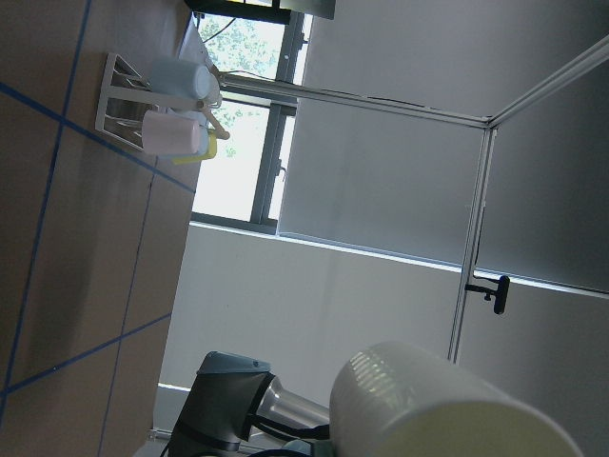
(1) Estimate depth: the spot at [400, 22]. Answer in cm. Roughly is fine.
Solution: 264 cm
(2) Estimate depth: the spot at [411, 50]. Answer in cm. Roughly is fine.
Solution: 264 cm
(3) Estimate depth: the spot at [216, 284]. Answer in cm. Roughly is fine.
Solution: 251 cm
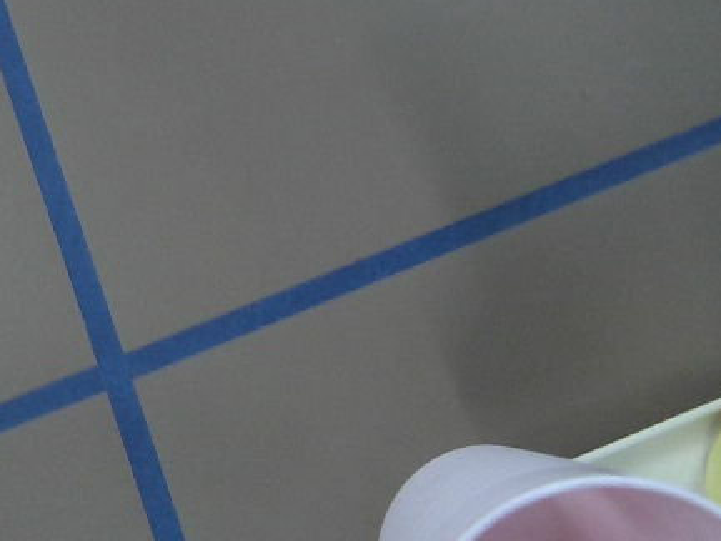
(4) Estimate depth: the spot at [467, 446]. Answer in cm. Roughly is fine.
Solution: 28 cm
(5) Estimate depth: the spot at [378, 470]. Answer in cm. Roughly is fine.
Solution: 28 cm
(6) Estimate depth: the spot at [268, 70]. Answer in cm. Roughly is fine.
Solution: 30 cm
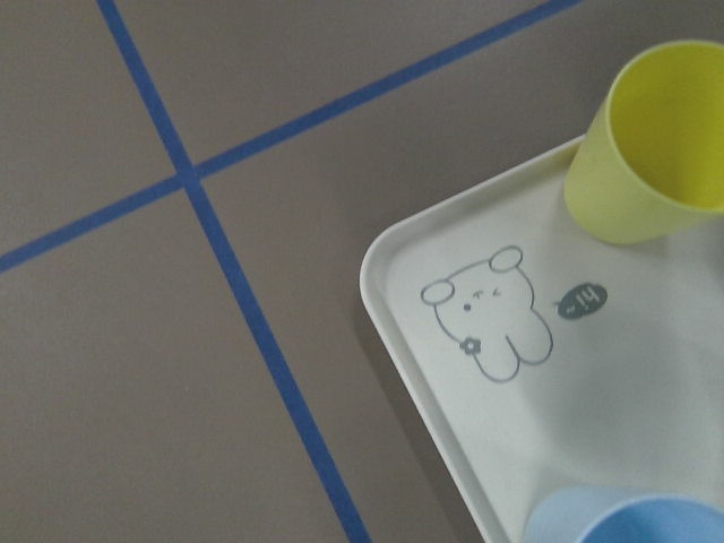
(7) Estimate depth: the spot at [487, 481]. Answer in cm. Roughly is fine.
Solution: 26 cm
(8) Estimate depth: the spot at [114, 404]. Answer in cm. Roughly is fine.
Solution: 28 cm
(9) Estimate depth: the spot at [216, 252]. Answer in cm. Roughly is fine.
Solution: 29 cm
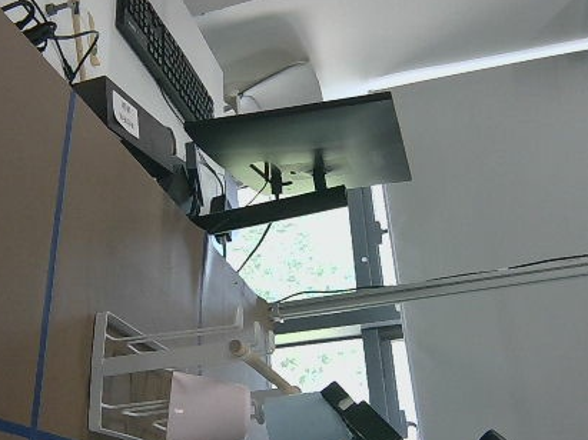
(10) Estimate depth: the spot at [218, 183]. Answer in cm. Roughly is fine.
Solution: 158 cm
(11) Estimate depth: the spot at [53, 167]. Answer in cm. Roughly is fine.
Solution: 70 cm
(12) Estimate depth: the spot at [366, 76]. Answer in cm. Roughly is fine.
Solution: 277 cm
